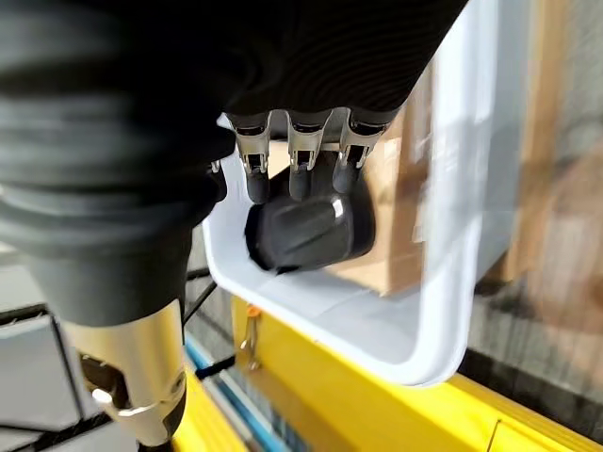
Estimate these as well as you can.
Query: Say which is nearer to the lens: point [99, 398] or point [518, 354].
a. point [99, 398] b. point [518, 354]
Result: a
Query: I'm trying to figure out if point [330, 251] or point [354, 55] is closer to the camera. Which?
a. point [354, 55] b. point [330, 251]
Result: a
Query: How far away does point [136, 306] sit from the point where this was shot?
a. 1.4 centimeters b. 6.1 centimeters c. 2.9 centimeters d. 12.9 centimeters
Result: b
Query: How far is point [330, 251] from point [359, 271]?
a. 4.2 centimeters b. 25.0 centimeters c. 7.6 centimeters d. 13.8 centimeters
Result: a
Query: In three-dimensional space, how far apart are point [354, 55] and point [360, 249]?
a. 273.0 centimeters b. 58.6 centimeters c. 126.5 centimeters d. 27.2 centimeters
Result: d
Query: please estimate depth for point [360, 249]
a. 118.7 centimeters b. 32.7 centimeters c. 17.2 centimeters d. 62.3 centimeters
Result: b
